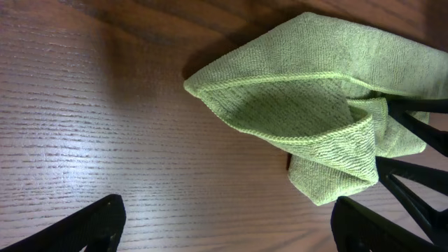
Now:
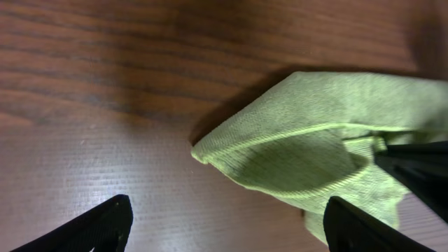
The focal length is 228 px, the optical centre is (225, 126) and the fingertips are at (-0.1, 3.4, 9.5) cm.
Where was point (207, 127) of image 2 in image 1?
[203, 60]
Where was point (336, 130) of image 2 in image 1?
[339, 81]
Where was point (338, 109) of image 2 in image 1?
[345, 59]
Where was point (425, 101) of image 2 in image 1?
[425, 67]
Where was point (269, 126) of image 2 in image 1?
[272, 65]
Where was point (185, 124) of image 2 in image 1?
[177, 50]
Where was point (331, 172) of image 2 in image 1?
[329, 122]
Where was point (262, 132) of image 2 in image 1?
[264, 71]
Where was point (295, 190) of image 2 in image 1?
[290, 136]
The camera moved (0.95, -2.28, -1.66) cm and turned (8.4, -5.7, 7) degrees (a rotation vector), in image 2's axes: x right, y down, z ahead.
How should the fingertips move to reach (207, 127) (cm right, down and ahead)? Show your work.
Match in image 1: (203, 60)
Lens distortion: small
Corrected for the turn = (203, 60) rotated by (-8.4, 5.7, -7) degrees = (220, 97)
Shift in y = 97 - 127 = -30 px
Pixels from centre = 97 - 126 = -29 px
Depth = (focal length * move down - pixels from centre * move ahead) / shift = (228 * (-2.28) - (-29) * (-1.66)) / (-30) = (-519.84 - 48.14) / (-30) = -567.98 / (-30) = 18.9 cm
Right of the camera = (x - centre x) * depth / focal length = (207 - 225) * 18.9 / 228 = -1.5 cm
Down from the camera = (y - centre y) * depth / focal length = (127 - 126) * 18.9 / 228 = 0.1 cm
Offset = (right, down, depth) - fingertips = (-1.5, 0.1, 18.9) - (-0.1, 3.4, 9.5) = (-1.4, -3.3, 9.4) cm
Is that point where the fingertips would close? no
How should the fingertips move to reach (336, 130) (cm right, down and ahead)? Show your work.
Match in image 1: (339, 81)
Lens distortion: small
Corrected for the turn = (339, 81) rotated by (-8.4, 5.7, -7) degrees = (361, 98)
Shift in y = 98 - 130 = -32 px
Pixels from centre = 98 - 126 = -28 px
Depth = (focal length * move down - pixels from centre * move ahead) / shift = (228 * (-2.28) - (-28) * (-1.66)) / (-32) = (-519.84 - 46.48) / (-32) = -566.32 / (-32) = 17.7 cm
Right of the camera = (x - centre x) * depth / focal length = (336 - 225) * 17.7 / 228 = 8.6 cm
Down from the camera = (y - centre y) * depth / focal length = (130 - 126) * 17.7 / 228 = 0.3 cm
Offset = (right, down, depth) - fingertips = (8.6, 0.3, 17.7) - (-0.1, 3.4, 9.5) = (8.7, -3.1, 8.2) cm
Is that point where the fingertips would close? no
